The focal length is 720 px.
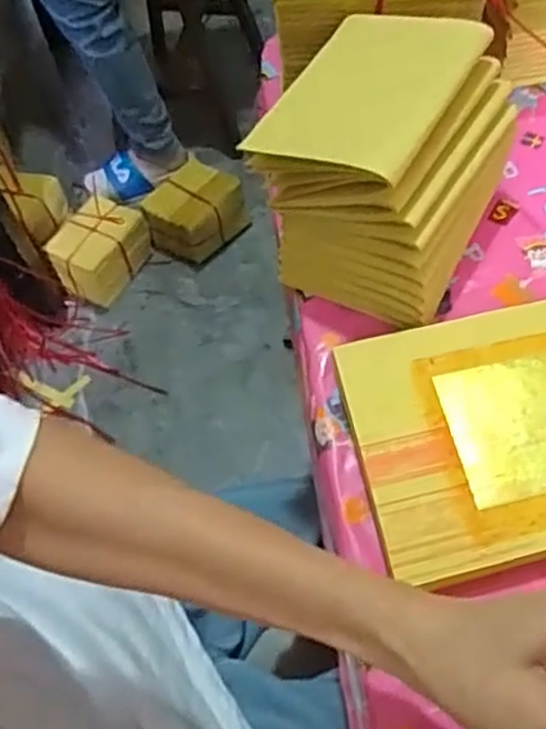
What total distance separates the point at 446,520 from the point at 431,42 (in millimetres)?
325

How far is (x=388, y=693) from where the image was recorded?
399mm

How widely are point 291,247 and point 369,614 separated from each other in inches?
11.24

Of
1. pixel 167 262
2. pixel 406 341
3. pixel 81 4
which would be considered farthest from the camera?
pixel 167 262

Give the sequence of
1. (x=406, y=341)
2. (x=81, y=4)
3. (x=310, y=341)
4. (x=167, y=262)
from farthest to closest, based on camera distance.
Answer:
(x=167, y=262) > (x=81, y=4) > (x=310, y=341) > (x=406, y=341)

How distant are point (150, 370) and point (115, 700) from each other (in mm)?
954

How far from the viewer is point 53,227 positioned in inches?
58.14

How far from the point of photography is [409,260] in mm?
456

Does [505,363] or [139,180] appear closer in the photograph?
[505,363]

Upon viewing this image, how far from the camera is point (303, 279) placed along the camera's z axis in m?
0.53

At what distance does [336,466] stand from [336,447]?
0.01 metres

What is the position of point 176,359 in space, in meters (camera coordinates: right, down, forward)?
(-0.184, -0.013, 1.429)

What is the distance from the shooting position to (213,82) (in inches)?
72.79

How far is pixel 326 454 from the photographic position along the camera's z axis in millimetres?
473

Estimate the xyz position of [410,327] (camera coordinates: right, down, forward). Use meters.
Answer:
(0.096, -0.026, 0.491)

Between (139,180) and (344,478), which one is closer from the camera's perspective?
(344,478)

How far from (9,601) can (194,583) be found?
0.27 meters

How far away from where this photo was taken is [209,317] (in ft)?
4.71

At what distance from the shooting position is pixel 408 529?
41.9 centimetres

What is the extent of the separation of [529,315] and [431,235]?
0.09m

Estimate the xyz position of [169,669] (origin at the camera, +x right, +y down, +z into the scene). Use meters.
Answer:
(-0.074, 0.224, 0.563)

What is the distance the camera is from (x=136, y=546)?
13.42 inches

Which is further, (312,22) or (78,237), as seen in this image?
(78,237)
